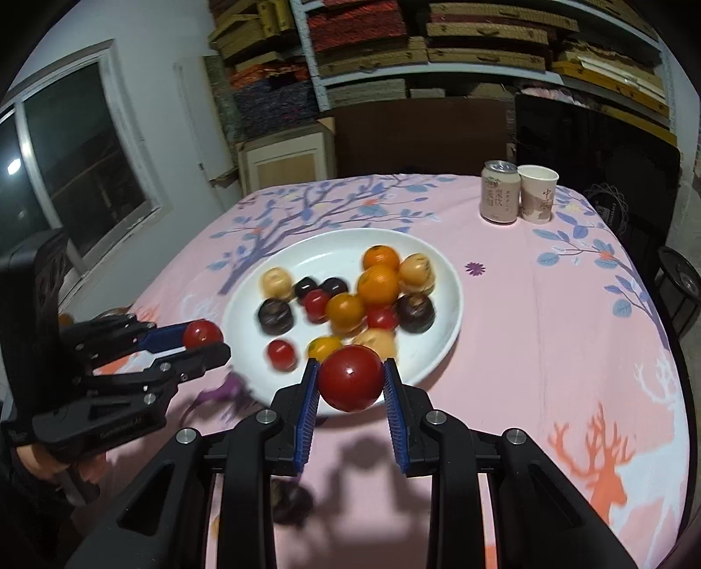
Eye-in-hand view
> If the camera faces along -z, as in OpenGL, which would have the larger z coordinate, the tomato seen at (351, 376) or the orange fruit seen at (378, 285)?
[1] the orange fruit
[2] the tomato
[2]
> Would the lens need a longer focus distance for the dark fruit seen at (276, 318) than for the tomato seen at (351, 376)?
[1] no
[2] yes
[2]
